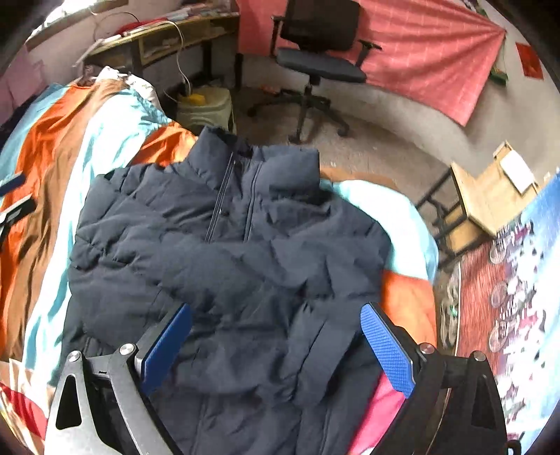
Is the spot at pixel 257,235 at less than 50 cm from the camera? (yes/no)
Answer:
yes
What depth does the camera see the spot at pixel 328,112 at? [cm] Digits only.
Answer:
120.7
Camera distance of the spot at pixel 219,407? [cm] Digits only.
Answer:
20.7
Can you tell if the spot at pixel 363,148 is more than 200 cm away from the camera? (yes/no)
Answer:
no
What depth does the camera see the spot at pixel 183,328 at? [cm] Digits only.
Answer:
9.5
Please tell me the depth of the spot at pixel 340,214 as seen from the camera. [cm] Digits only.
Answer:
34.0
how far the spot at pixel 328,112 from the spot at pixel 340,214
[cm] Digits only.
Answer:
121.6
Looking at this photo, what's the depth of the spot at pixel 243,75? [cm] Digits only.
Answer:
134.8
